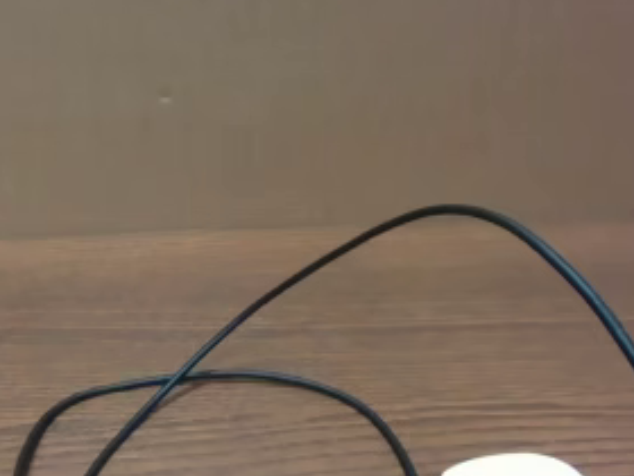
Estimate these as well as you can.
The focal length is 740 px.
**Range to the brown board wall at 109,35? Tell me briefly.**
562 millimeters from the camera.

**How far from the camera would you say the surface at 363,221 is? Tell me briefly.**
670 millimeters from the camera.

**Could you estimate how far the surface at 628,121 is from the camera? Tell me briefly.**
It's about 688 millimeters away.

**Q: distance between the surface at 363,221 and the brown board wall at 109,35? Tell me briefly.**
~268 millimeters

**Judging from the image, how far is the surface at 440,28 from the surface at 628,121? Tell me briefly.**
Close to 186 millimeters.

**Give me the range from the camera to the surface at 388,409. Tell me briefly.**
It's 428 millimeters away.

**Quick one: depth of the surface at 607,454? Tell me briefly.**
Close to 413 millimeters.

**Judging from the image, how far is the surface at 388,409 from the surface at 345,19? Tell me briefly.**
approx 317 millimeters

